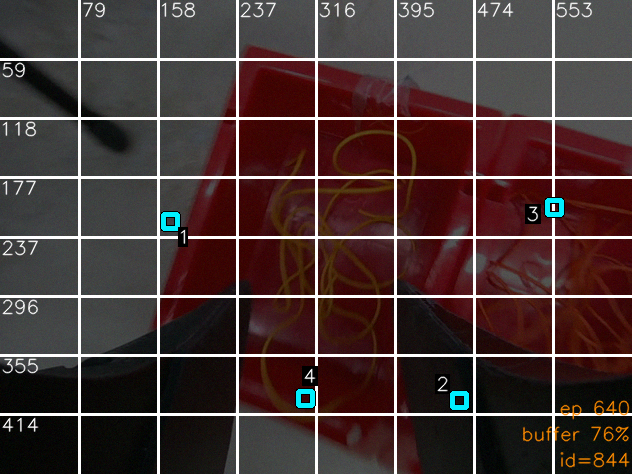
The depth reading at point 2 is 0.08 metres.
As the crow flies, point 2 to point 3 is 0.19 metres.
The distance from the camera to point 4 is 0.20 metres.
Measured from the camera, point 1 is 0.26 metres away.
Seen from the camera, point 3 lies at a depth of 0.22 metres.
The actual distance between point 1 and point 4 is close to 0.15 metres.
